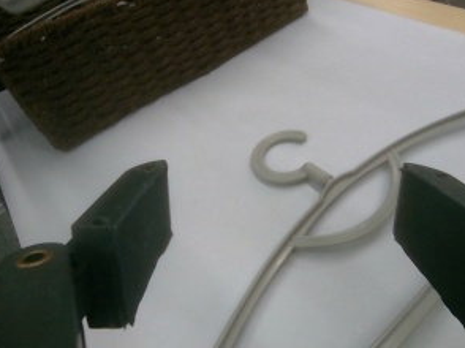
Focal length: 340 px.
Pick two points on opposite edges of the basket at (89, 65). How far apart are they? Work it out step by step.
Real span: about 33.1 cm
Edges: (2, 83), (285, 25)
Span in pixels = sqrt((285 - 2)^2 + (83 - 25)^2) = 289 px
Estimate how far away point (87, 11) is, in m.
0.31
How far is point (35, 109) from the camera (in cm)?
32.8
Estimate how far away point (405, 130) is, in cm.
30.8
